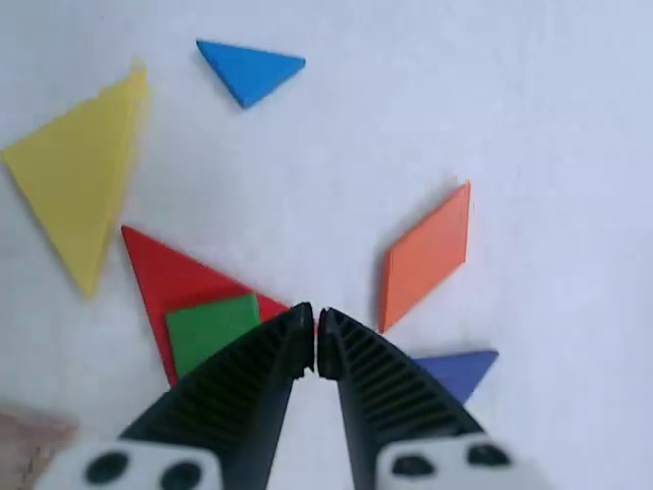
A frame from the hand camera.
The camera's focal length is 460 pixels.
the red triangle seen at 153,268 depth value = 20.4 cm.
direct distance the spot at pixel 153,428–the red triangle seen at 153,268 = 12.9 cm.
the spot at pixel 153,428 range from camera = 8.4 cm.
further back: the spot at pixel 543,123 or the spot at pixel 399,409 = The spot at pixel 543,123.
the spot at pixel 183,15 z distance from camera = 21.8 cm.
depth of the spot at pixel 265,319 = 20.3 cm.
depth to the spot at pixel 163,165 = 21.5 cm.
